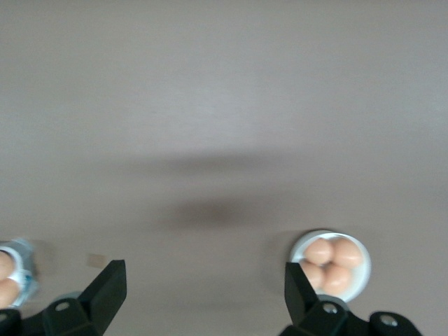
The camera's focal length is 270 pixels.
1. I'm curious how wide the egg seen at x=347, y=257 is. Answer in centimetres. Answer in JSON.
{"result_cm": 4.1}
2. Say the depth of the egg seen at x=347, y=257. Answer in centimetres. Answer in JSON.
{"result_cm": 40.8}
